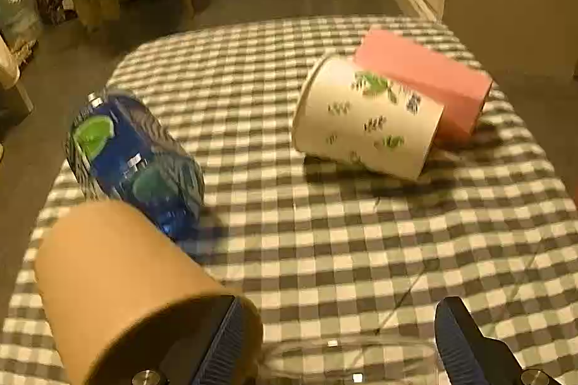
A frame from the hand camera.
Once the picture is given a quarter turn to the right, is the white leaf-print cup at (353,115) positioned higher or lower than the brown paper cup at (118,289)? Lower
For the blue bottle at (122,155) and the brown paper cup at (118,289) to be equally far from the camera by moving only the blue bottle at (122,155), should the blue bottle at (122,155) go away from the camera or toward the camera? Toward the camera
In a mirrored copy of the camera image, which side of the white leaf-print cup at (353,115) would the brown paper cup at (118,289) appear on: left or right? Right
